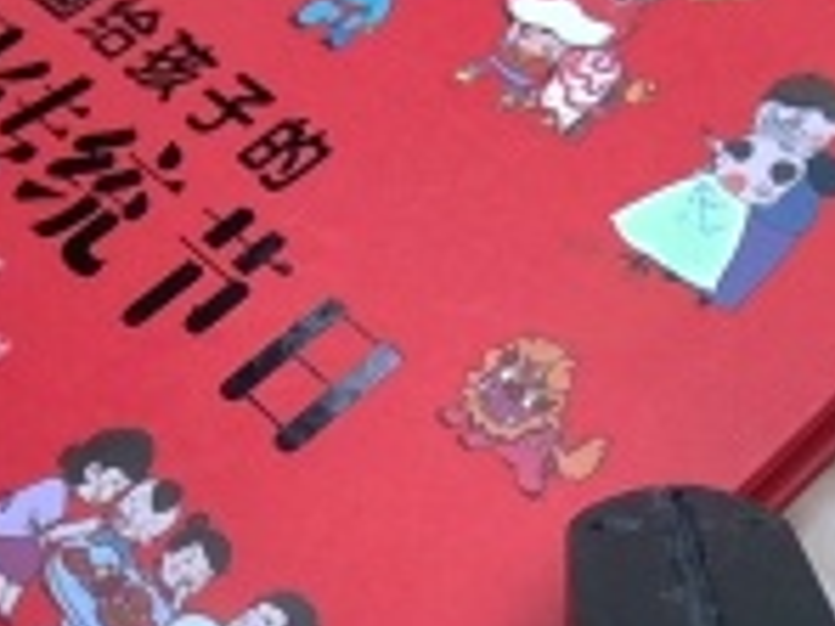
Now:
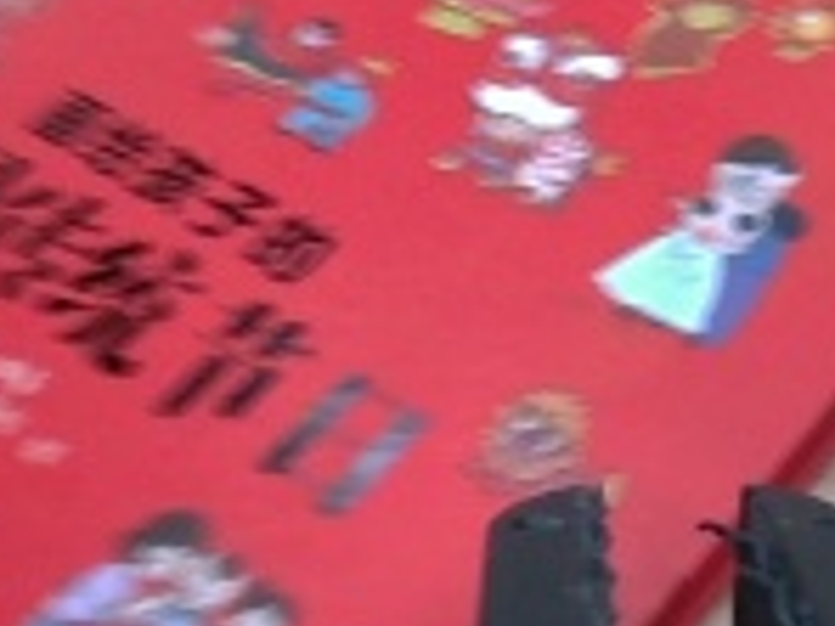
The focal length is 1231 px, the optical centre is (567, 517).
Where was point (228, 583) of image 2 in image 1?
moved
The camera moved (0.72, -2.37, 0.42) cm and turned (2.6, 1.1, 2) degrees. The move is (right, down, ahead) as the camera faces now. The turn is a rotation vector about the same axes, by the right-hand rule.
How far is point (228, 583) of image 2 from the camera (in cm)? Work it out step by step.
Same point in image 1: it moved, so can't triangulate
Depth by eye ~ 12.6 cm
